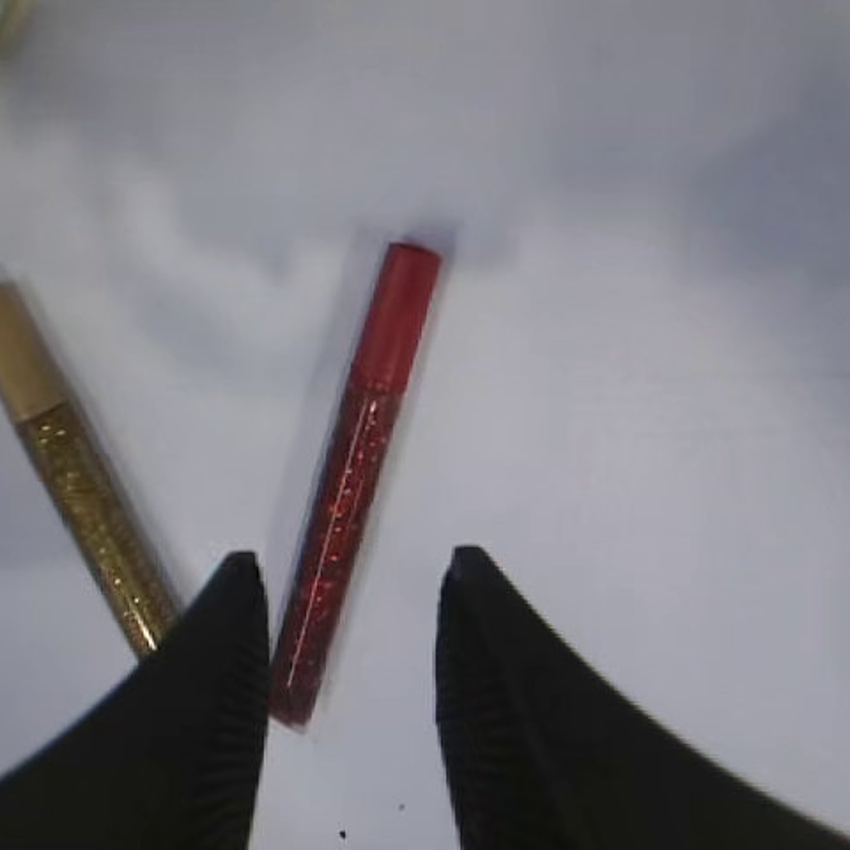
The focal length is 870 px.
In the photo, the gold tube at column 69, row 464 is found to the left of the gripper.
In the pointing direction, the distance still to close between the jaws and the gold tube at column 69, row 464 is 9.1 cm.
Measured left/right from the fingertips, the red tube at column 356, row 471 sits 0.4 cm to the right.
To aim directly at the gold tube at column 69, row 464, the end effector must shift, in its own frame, down.
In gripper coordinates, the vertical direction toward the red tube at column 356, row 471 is down.
